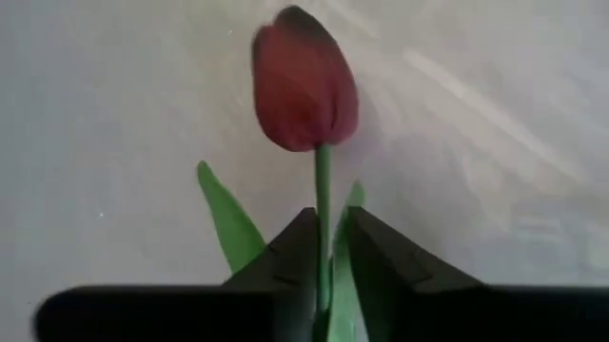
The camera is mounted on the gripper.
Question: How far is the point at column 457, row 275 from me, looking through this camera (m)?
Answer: 0.061 metres

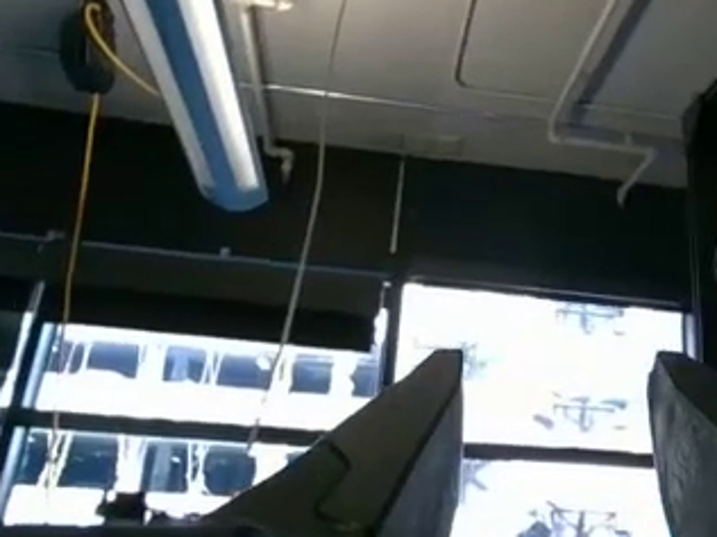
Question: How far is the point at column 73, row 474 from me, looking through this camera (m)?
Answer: 3.486 metres

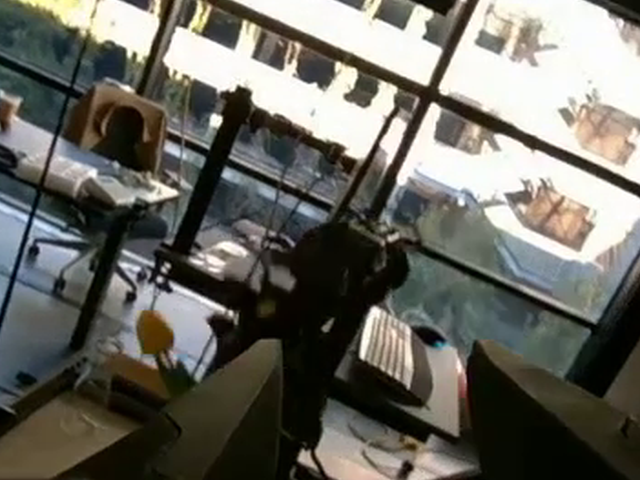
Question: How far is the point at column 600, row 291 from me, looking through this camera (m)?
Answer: 3.765 metres

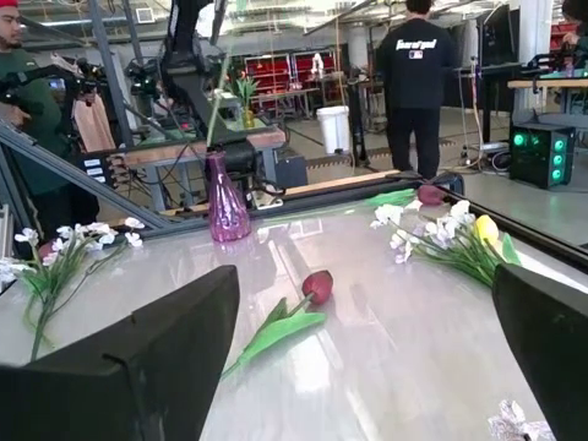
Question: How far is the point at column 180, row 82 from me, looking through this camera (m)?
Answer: 0.777 metres

